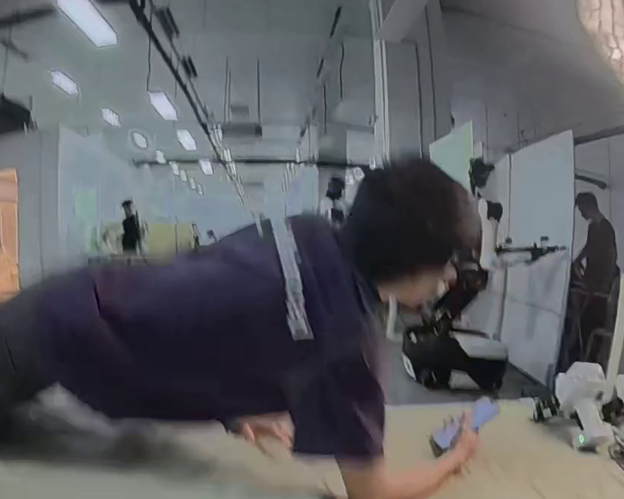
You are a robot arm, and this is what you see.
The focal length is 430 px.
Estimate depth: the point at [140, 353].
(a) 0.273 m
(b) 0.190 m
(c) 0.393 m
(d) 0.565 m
d

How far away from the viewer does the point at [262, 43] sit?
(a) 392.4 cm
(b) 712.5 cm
b

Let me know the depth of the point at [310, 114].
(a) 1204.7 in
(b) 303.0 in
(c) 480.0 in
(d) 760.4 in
b

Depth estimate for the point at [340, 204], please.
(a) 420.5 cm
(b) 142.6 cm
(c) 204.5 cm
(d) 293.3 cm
a

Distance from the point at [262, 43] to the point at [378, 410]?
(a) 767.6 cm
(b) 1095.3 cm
a

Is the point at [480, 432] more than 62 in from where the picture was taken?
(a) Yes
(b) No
b

